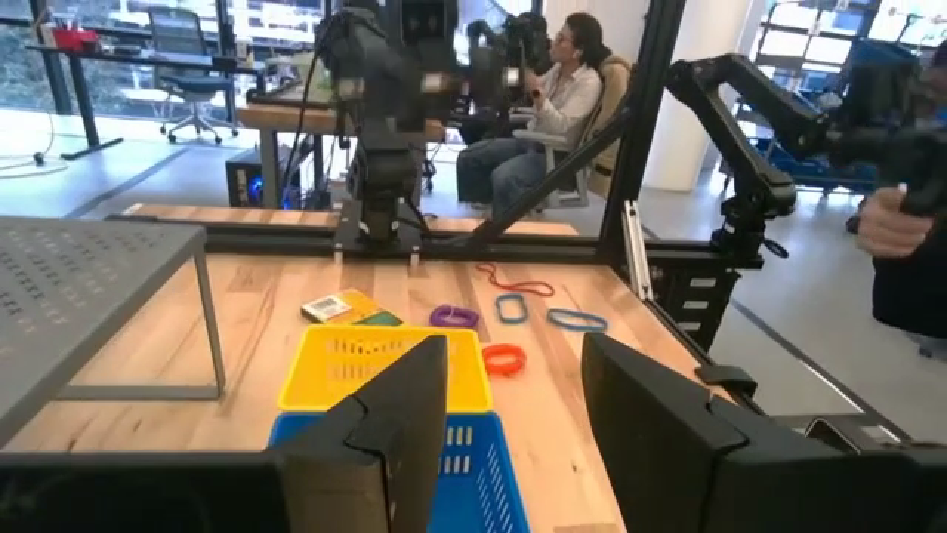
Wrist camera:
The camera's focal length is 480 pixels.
Question: Lining up with the blue basket @ column 478, row 504 — what's the left/right and up/down move for the gripper? [m]
Answer: 0.009 metres left, then 0.214 metres down

Question: how far do I still have to push forward to be even with the blue basket @ column 478, row 504
[m]
Answer: around 0.164 metres

